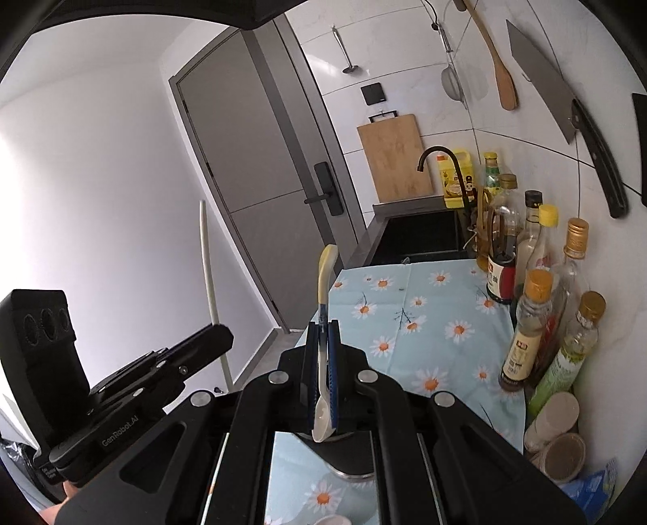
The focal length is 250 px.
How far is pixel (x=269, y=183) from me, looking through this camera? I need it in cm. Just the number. 131.0
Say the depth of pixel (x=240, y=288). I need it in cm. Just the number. 175.2
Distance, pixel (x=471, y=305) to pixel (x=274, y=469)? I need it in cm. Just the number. 48.8
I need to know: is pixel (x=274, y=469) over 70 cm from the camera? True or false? false
